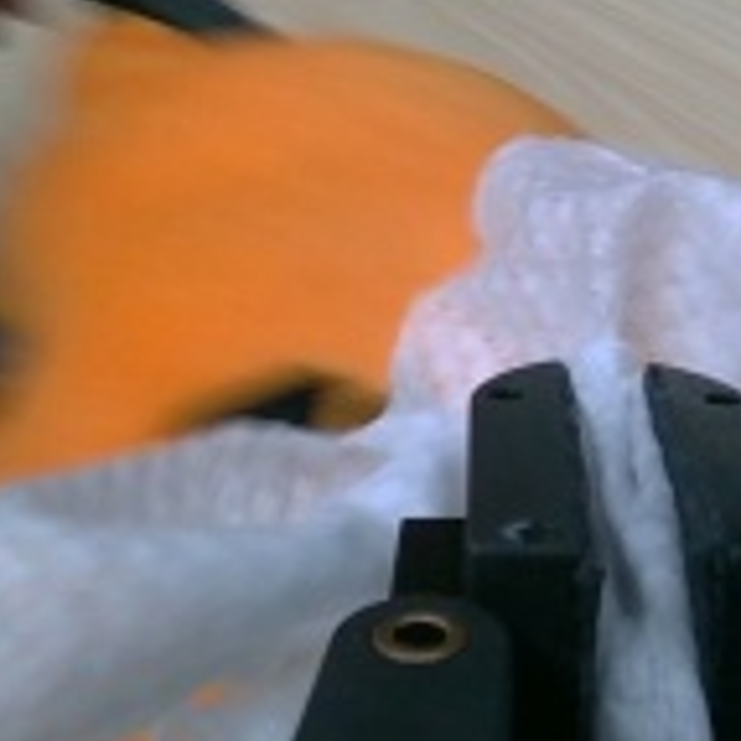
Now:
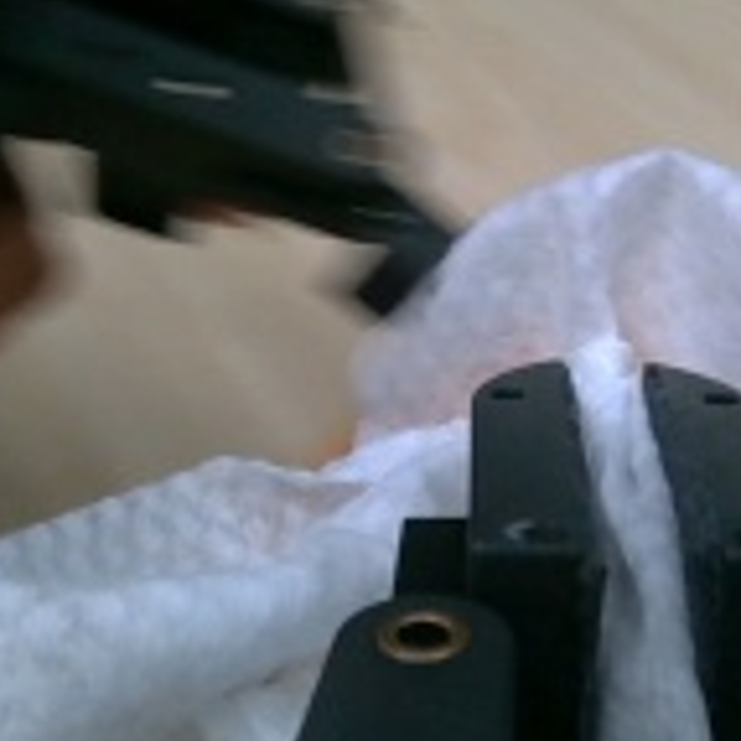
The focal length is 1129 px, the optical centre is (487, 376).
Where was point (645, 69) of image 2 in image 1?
out of view
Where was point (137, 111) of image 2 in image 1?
moved
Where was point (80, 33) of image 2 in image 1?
moved
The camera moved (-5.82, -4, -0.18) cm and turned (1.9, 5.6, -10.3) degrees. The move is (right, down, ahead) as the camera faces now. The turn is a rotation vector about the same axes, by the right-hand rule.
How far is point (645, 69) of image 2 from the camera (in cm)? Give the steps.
Same point in image 1: out of view, so can't triangulate
Depth by eye: about 35.8 cm
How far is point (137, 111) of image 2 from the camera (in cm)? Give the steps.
Same point in image 1: it moved, so can't triangulate
Depth by eye: about 13.0 cm
